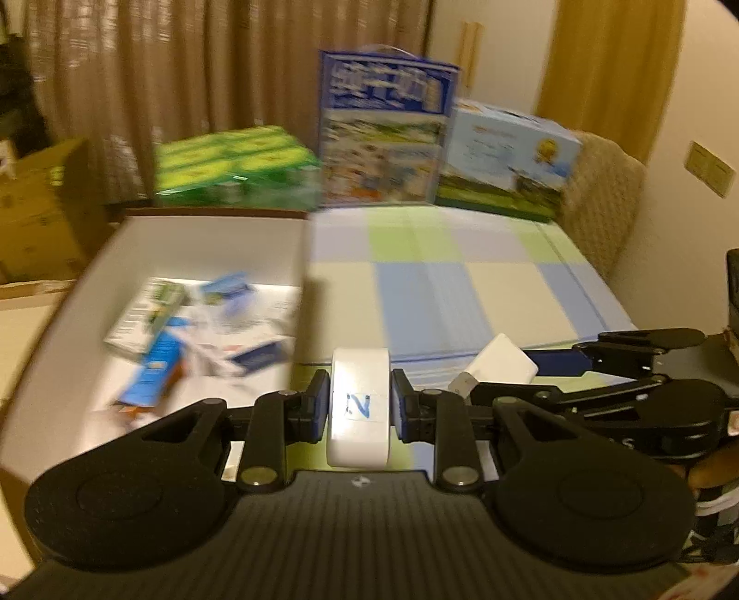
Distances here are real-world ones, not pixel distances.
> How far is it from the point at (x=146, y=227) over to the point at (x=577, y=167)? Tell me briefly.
About 897 millimeters.
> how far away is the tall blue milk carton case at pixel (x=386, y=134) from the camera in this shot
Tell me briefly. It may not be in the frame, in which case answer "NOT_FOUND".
Close to 531 millimeters.
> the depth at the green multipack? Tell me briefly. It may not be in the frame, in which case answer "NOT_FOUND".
The depth is 499 millimeters.
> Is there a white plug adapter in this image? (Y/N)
Y
